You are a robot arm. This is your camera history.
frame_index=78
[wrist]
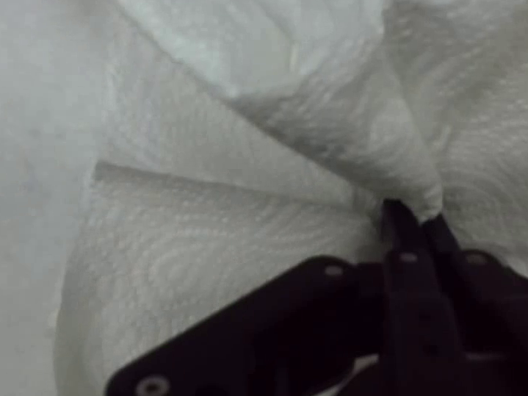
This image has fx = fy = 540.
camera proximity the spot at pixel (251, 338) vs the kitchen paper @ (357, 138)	The spot at pixel (251, 338)
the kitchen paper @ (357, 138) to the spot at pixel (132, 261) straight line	3 in
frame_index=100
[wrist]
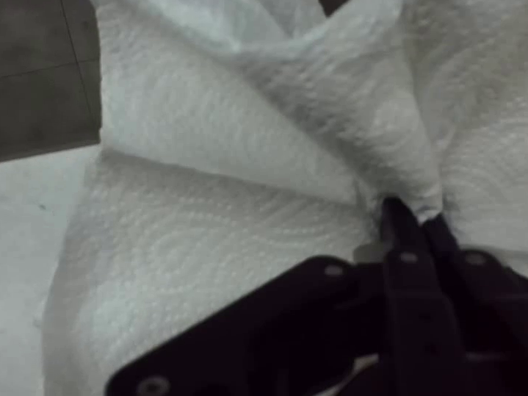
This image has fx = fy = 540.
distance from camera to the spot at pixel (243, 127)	6 in
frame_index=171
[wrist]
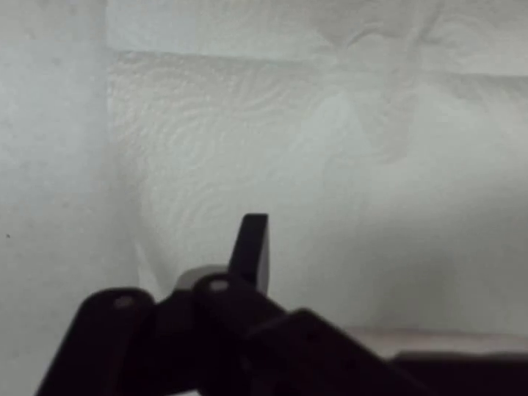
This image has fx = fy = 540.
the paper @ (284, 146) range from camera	10 in
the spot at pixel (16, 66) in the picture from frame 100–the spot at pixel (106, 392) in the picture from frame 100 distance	46 in
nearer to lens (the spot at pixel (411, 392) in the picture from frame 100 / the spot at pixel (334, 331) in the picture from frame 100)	The spot at pixel (411, 392) in the picture from frame 100
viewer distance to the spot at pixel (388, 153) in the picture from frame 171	10 in
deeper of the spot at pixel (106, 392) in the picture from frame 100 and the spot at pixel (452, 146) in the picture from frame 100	The spot at pixel (452, 146) in the picture from frame 100
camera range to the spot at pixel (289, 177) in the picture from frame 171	10 in
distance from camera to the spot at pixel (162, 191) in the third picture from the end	7 in
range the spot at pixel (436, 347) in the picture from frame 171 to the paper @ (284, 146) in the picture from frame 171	5 in
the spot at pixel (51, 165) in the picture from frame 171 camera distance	11 in
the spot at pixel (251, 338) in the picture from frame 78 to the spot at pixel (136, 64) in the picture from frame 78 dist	4 in
